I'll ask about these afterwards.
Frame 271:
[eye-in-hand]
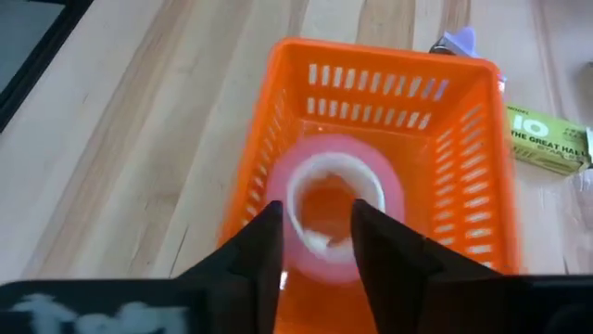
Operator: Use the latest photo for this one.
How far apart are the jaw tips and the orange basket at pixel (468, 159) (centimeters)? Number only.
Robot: 8.9
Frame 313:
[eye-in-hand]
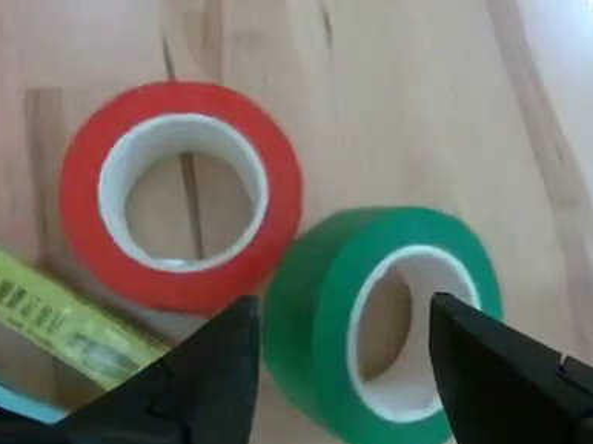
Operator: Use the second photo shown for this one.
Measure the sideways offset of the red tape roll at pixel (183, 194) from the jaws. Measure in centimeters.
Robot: left by 4.9
